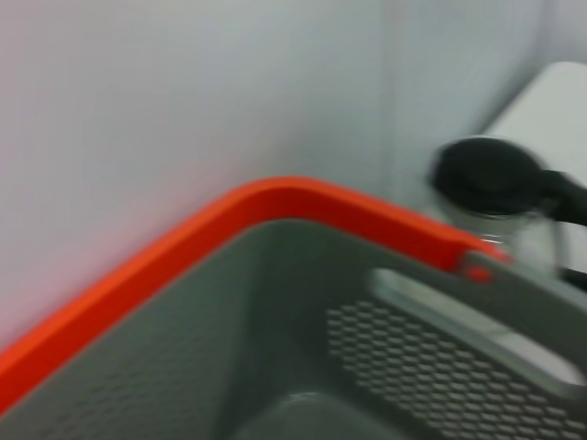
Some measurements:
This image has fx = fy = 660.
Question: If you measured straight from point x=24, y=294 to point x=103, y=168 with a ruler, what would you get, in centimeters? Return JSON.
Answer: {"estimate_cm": 6.5}

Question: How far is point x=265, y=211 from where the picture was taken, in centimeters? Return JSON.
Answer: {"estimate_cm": 35.5}

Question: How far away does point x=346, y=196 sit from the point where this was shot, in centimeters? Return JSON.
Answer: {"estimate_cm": 33.7}

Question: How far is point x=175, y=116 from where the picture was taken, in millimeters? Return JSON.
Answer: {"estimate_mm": 318}

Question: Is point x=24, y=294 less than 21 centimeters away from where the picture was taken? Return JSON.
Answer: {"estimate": false}

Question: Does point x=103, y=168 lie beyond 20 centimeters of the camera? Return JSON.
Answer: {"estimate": true}

